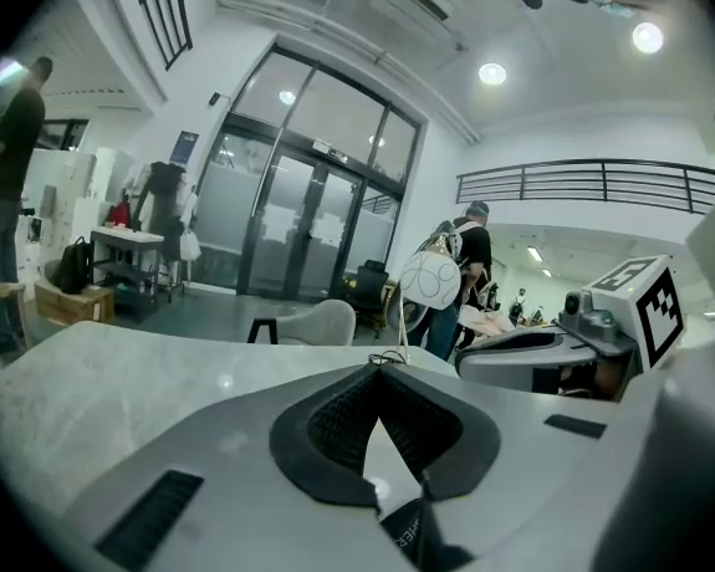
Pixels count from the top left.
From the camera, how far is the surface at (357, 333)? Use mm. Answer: About 2647 mm.
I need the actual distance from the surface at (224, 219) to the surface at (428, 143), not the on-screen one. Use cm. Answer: The distance is about 404.4 cm.
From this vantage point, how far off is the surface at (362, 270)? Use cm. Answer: Close to 288.9 cm.
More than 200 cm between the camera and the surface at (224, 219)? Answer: Yep
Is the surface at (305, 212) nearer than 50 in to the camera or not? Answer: Nope
